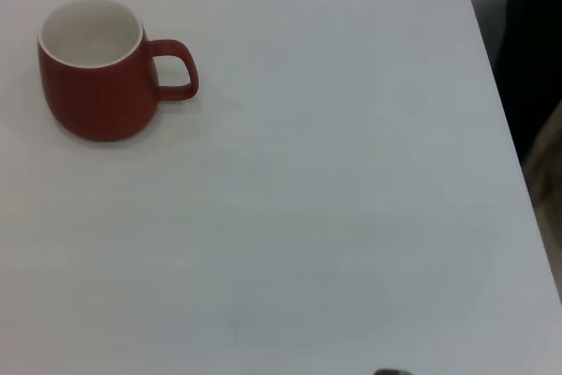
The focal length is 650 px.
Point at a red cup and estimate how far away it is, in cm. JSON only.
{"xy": [104, 94], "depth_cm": 49.7}
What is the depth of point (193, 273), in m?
0.507
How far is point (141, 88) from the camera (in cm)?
51.8
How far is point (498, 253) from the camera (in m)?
0.542
